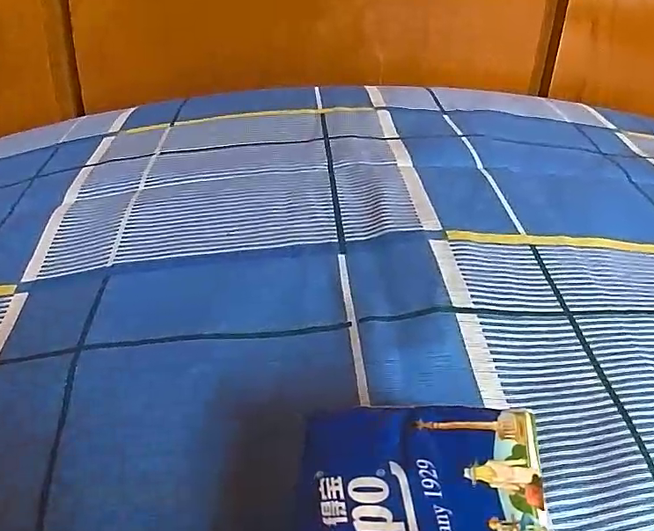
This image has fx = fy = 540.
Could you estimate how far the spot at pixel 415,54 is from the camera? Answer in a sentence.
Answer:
The estimated depth of the spot at pixel 415,54 from the camera is 0.413 meters.
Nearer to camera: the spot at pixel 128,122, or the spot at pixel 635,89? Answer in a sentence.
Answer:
In this photo, of the spot at pixel 128,122 and the spot at pixel 635,89, the one closer to the camera is the spot at pixel 128,122.
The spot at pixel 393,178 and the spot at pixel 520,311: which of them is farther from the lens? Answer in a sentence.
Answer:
Checking the spot at pixel 393,178 against the spot at pixel 520,311, the farther from the camera turns out to be the spot at pixel 393,178.
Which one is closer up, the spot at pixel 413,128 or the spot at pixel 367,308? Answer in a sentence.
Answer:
Of the spot at pixel 413,128 and the spot at pixel 367,308, nearest the camera position is the spot at pixel 367,308.
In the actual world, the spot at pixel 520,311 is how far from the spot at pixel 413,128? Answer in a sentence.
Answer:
In the real scene, the spot at pixel 520,311 and the spot at pixel 413,128 are separated by 0.170 meters, point to point.
